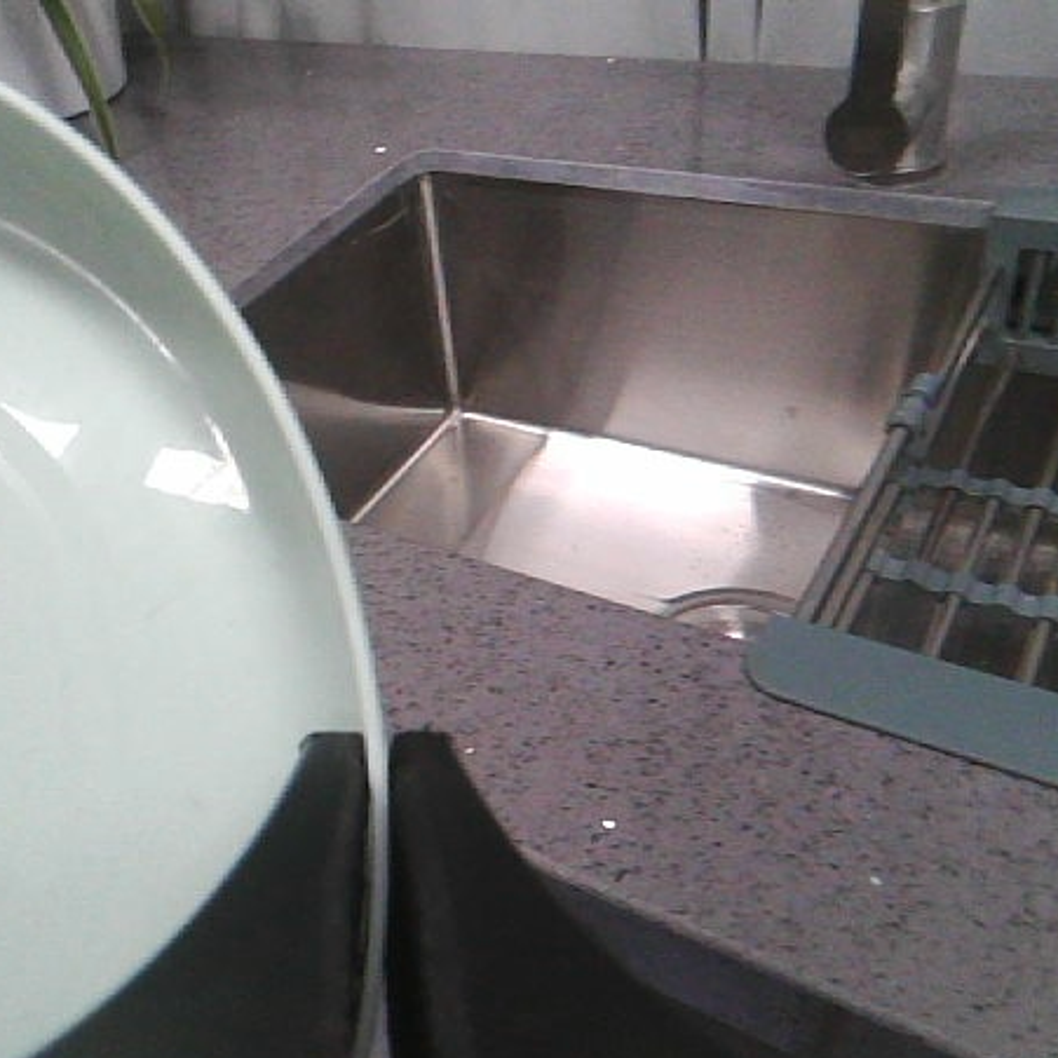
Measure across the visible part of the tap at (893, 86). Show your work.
Actual size ≈ 4.9 cm
Opposite edges: (853, 81), (949, 94)
Size in the image = sqrt((949 - 853)^2 + (94 - 81)^2) = 97 px
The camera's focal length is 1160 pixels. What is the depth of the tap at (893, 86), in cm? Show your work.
Distance = focal length * actual size / size in the image = 1160 * 4.9 / 97 = 58.6 cm
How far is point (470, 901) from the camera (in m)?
0.085
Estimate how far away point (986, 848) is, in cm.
31.3
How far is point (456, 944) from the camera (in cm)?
8.0
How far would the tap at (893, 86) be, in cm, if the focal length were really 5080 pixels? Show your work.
Distance = focal length * actual size / size in the image = 5080 * 4.9 / 97 = 256.6 cm
